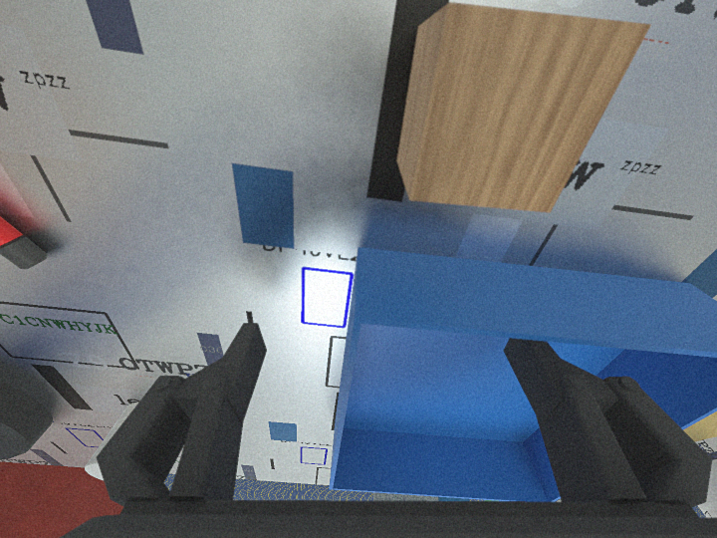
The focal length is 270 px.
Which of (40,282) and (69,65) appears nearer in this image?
(69,65)

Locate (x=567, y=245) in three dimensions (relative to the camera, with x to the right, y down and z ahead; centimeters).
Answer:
(7.8, -0.9, 10.3)

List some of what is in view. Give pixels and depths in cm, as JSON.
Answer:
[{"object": "block", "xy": [507, 103], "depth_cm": 5.0}, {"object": "tray", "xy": [466, 384], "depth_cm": 15.4}]

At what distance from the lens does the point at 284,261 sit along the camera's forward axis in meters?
0.111

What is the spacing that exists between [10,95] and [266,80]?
7.4 centimetres

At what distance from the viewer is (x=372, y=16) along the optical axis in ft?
0.219

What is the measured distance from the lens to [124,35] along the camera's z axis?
0.230ft

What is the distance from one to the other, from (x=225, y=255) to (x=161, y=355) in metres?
0.085

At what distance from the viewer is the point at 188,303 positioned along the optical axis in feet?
0.413

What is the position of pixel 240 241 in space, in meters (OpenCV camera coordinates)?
(-0.045, -0.011, 0.106)

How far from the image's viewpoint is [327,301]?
12.3 centimetres

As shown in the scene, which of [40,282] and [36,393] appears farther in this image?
[36,393]

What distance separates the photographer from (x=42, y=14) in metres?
0.068

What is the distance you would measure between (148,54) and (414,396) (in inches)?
7.18

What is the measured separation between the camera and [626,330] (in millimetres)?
85

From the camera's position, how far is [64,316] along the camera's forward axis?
0.133 m

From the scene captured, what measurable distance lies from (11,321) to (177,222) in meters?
0.119

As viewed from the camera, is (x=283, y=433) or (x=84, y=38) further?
(x=283, y=433)
